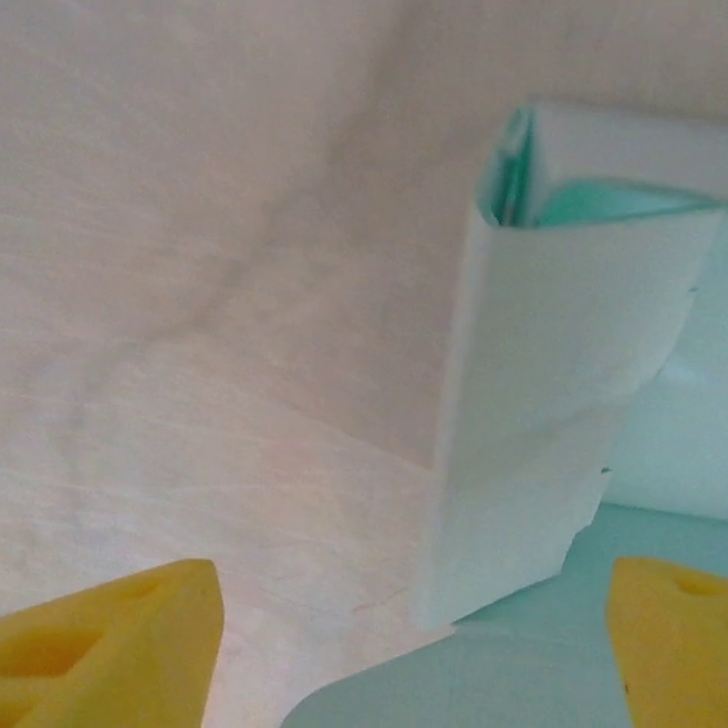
jaw tip to the paper box at (540, 407) distance = 3 centimetres
